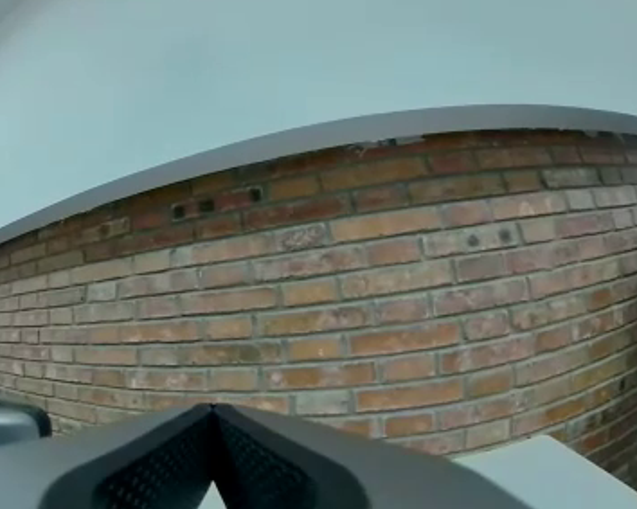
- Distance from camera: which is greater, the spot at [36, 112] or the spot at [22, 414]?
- Of the spot at [36, 112] and the spot at [22, 414], the more remote from the camera is the spot at [36, 112].
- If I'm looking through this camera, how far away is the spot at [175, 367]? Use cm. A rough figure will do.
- The spot at [175, 367] has a depth from the camera of 53 centimetres.
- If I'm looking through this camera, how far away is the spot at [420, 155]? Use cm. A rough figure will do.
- Relative to the camera, the spot at [420, 155] sits at a depth of 62 centimetres.
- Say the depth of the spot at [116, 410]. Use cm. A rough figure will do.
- In camera coordinates, the spot at [116, 410] has a depth of 50 centimetres.
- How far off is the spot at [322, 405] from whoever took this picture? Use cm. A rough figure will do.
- Measured from the camera, the spot at [322, 405] is 53 centimetres away.
